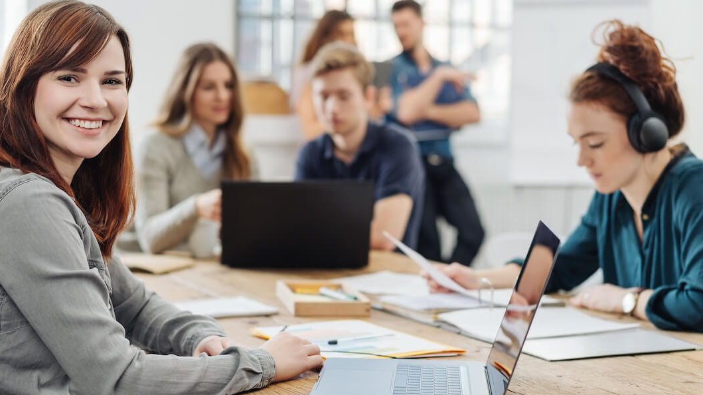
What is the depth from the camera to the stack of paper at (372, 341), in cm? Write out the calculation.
Edges: (252, 329), (465, 352)
True size across the line of sight ≈ 38.1 cm
Apparent size = √((465 - 252)² + (352 - 329)²) = 214 px
Focal length ≈ 820 px
Distance from the camera = focal length · true size / apparent size = 820 · 38.1 / 214 = 146.0 cm
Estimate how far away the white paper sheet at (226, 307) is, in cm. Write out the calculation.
Edges: (174, 302), (278, 311)
True size across the line of sight ≈ 22.7 cm
Apparent size = √((278 - 174)² + (311 - 302)²) = 104 px
Distance from the camera = focal length · true size / apparent size = 820 · 22.7 / 104 = 179.0 cm
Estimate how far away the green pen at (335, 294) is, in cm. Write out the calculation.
Edges: (318, 289), (355, 300)
True size across the line of sight ≈ 8.8 cm
Apparent size = √((355 - 318)² + (300 - 289)²) = 39 px
Distance from the camera = focal length · true size / apparent size = 820 · 8.8 / 39 = 185.0 cm
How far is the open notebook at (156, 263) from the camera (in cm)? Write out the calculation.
Edges: (120, 259), (194, 263)
True size across the line of sight ≈ 21.8 cm
Apparent size = √((194 - 120)² + (263 - 259)²) = 74 px
Distance from the camera = focal length · true size / apparent size = 820 · 21.8 / 74 = 241.6 cm
